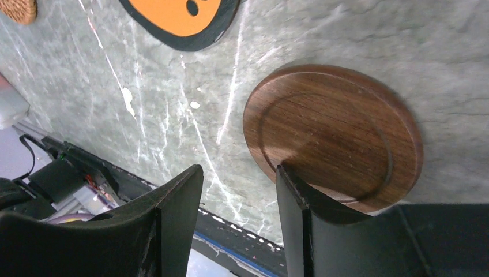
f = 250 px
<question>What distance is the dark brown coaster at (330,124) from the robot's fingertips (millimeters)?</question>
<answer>~60 millimeters</answer>
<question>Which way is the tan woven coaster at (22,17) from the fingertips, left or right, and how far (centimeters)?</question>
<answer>left 19.2 centimeters</answer>
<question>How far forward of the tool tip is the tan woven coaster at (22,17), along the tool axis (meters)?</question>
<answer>~0.137 meters</answer>
